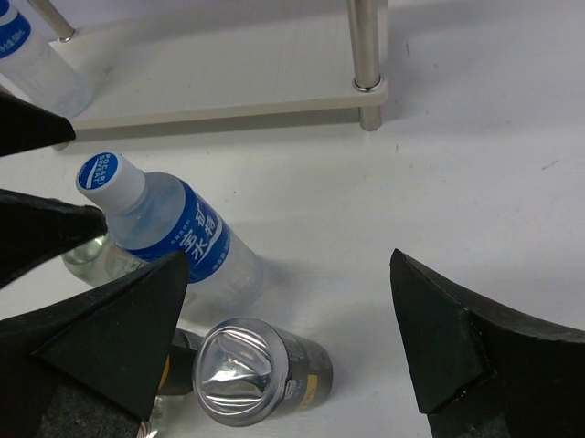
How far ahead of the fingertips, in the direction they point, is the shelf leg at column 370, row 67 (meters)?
Roughly 0.249 m

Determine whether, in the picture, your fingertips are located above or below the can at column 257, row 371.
Above

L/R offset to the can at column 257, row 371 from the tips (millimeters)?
Left: 17 mm

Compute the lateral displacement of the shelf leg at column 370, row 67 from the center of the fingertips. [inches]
Right: 2.8 in

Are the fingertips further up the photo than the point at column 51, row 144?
No

